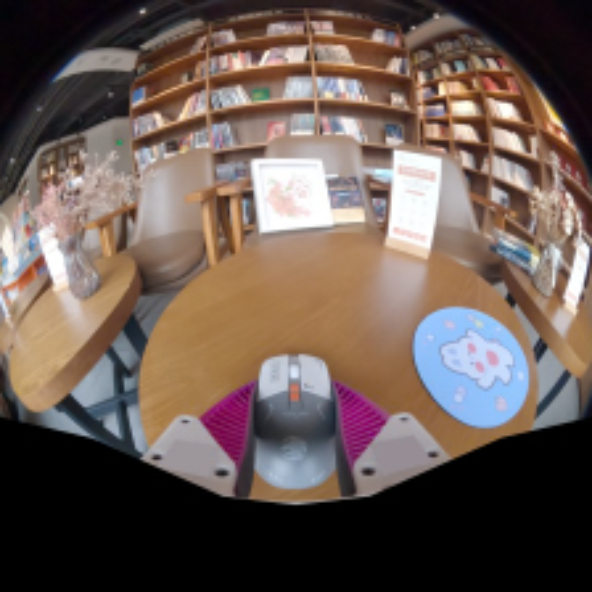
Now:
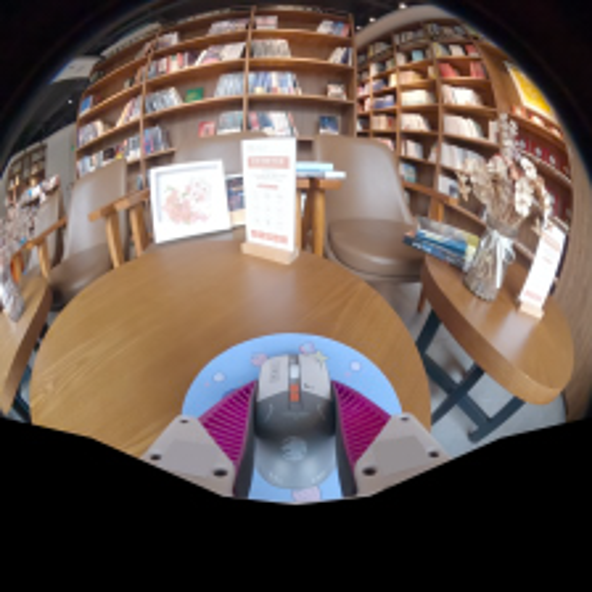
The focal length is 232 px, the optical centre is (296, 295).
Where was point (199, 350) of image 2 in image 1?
[402, 317]
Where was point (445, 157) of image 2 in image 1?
[496, 169]
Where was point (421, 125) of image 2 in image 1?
[472, 136]
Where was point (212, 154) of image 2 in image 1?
[310, 153]
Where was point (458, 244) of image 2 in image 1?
[524, 252]
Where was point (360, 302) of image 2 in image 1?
[483, 290]
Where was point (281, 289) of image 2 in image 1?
[433, 276]
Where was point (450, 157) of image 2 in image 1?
[501, 169]
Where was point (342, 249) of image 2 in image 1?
hidden
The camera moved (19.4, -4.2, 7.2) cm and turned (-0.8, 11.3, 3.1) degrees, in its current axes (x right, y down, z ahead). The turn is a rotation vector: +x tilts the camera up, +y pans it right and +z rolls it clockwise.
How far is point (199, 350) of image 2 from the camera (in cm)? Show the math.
Match in image 1: (402, 317)
Lens distortion: too large to triangulate
Estimated depth ~ 24.0 cm
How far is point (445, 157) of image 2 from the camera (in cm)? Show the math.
Match in image 1: (496, 169)
Lens distortion: too large to triangulate
Estimated depth ~ 156.7 cm
